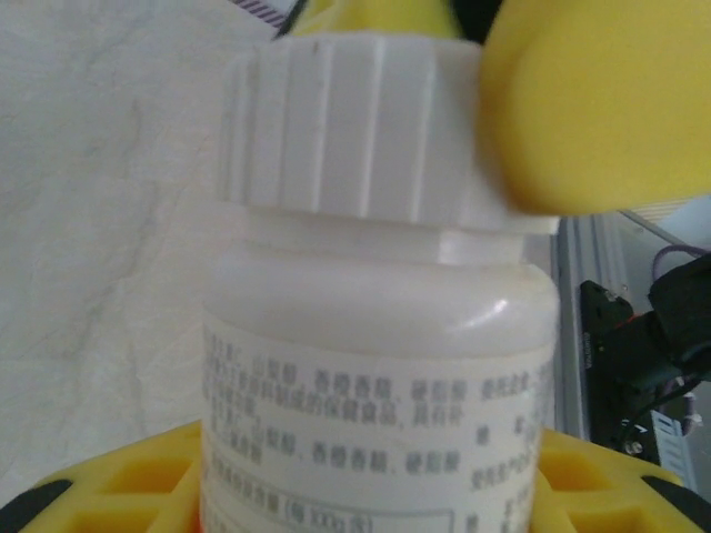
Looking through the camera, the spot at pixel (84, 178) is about 12.9 inches away.
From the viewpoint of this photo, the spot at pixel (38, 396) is 9.5 inches away.
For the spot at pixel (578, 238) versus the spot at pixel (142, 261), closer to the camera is the spot at pixel (142, 261).
